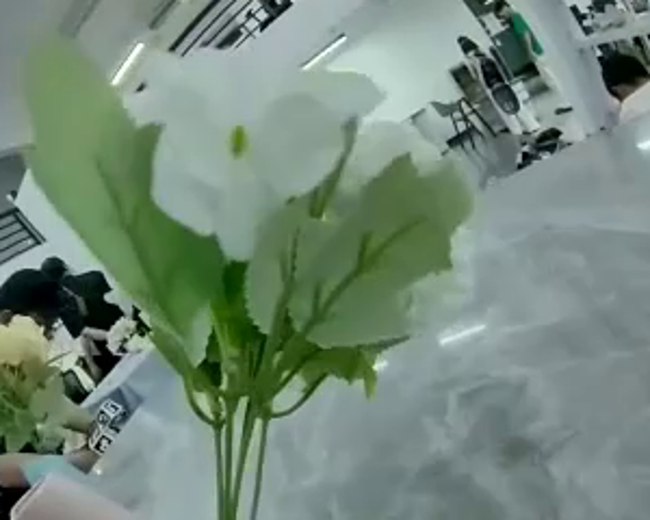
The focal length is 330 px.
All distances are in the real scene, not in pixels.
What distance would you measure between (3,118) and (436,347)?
6605mm

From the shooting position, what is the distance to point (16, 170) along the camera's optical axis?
4.061 metres

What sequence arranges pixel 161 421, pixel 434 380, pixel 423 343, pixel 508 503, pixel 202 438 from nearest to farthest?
pixel 508 503, pixel 434 380, pixel 423 343, pixel 202 438, pixel 161 421

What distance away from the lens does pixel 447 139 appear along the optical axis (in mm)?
4696

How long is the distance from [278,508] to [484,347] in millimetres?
180

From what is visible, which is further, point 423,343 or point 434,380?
point 423,343

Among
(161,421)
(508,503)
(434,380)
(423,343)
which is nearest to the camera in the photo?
(508,503)

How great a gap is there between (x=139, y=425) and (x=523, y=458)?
598mm

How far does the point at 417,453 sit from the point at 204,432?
266mm

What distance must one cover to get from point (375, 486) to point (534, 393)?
0.342 ft

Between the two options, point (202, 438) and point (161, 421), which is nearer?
point (202, 438)

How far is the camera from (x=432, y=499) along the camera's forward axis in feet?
0.457

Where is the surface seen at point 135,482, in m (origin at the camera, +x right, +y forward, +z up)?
(-0.233, 0.301, -0.274)

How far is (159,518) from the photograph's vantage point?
0.700ft

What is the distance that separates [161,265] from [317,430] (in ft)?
0.673

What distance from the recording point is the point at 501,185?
0.486 meters

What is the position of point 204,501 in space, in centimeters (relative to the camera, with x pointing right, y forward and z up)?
(-9.4, 21.2, -20.1)

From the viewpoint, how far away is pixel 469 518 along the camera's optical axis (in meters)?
0.121

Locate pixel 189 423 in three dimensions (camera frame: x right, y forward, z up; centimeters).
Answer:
(-17.5, 37.2, -21.3)

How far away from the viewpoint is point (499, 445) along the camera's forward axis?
0.151m

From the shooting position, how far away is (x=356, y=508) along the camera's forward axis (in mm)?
153

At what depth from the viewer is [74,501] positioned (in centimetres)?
10.4
